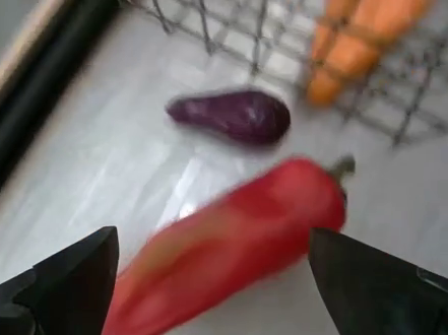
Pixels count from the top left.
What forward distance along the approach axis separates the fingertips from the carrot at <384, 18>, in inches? 2.2 in from the fingertips.
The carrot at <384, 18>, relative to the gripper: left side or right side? Right.
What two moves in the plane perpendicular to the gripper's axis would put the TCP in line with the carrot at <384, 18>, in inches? You'd move 2.9 in right and 2.9 in up.
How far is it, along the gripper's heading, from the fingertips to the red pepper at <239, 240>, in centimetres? It's 0.8 cm.
